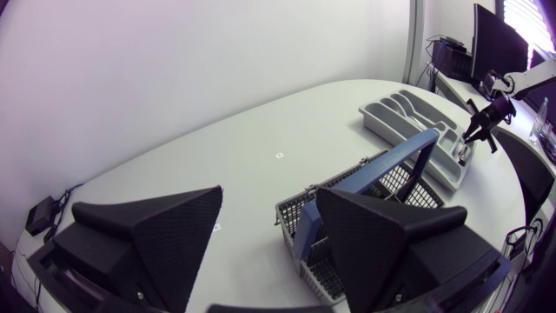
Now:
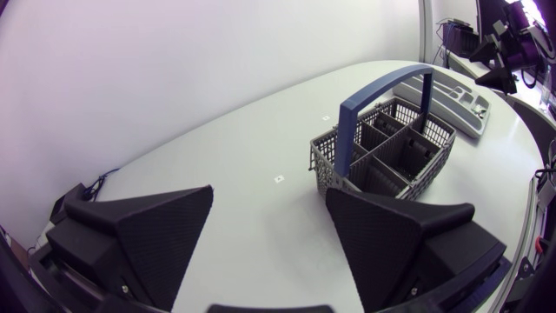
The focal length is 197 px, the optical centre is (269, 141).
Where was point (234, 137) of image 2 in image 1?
[187, 167]
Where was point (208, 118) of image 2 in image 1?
[167, 138]
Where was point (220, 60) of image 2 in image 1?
[179, 79]
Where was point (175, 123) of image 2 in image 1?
[135, 142]
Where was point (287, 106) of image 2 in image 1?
[246, 133]
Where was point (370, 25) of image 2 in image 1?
[354, 39]
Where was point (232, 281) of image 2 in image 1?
out of view
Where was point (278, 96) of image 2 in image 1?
[240, 119]
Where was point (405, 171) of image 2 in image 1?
hidden
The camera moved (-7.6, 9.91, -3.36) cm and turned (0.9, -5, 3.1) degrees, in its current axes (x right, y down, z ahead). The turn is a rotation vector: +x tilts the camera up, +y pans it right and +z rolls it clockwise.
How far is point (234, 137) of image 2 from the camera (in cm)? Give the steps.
Same point in image 1: (187, 167)
Lens distortion: too large to triangulate
Depth: about 55.1 cm
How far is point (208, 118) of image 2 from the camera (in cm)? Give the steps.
Same point in image 1: (167, 138)
Lens distortion: too large to triangulate
Depth: about 67.6 cm
